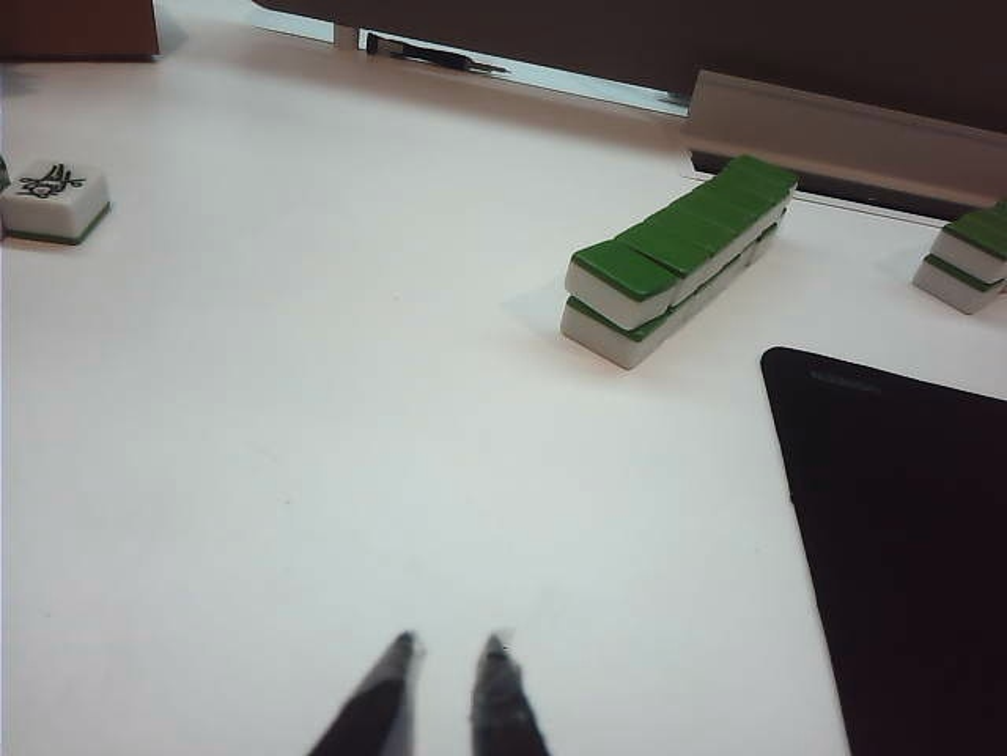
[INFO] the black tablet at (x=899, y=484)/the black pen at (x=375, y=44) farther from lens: the black pen
